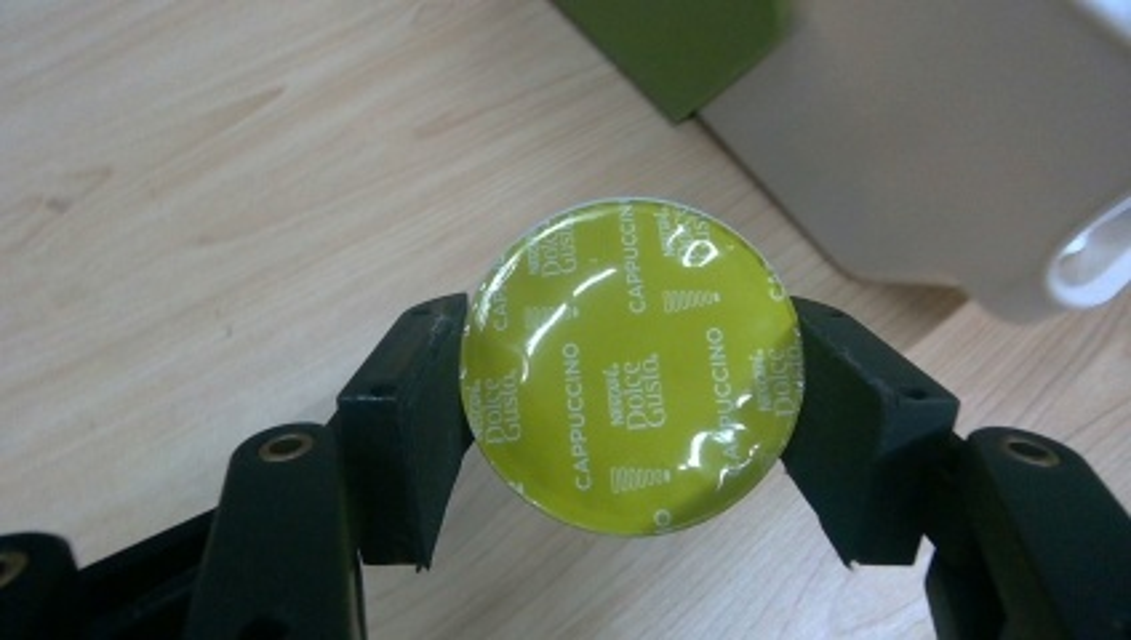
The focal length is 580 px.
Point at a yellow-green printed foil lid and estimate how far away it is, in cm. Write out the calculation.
Location: (630, 374)
Opposite edges: (462, 368), (801, 368)
Span in the image = 801 - 462 = 339 px
True span ~ 4.7 cm
Depth = focal length * true span / span in the image = 580 * 4.7 / 339 = 8.0 cm
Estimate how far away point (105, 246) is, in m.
0.21
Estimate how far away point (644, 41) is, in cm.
21.9
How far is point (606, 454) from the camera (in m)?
0.08
